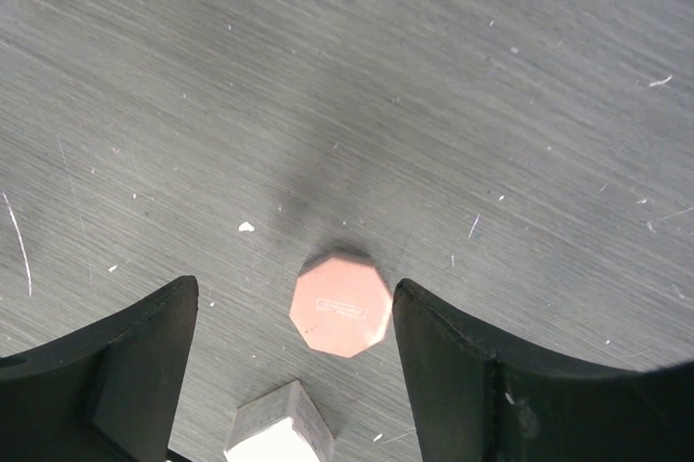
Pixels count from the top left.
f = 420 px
From the hand's current position, the box at (279, 432) is to the left.
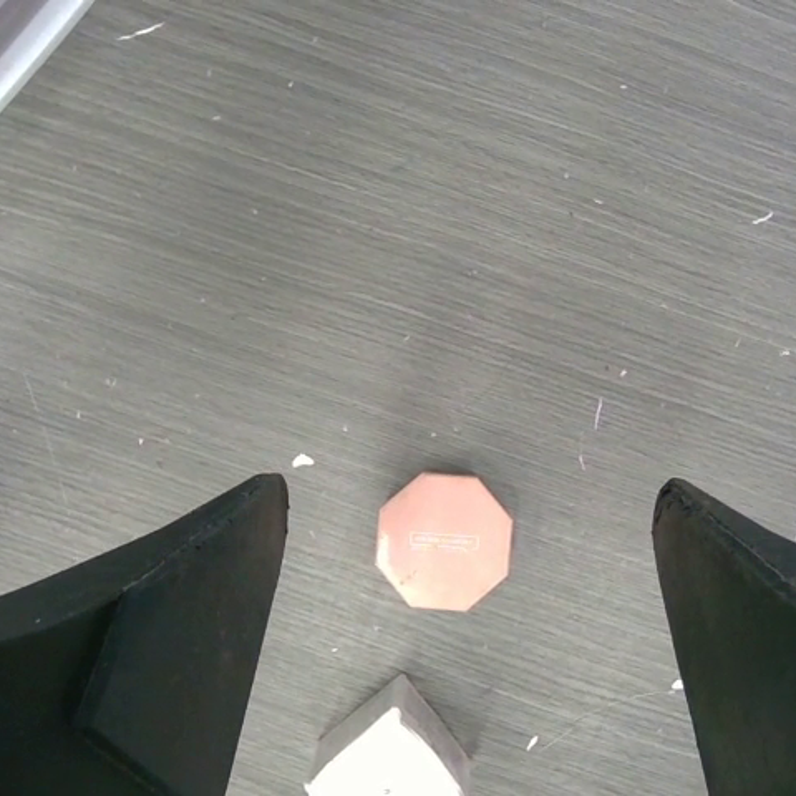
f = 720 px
From the hand's current position, the white cube is to the left.
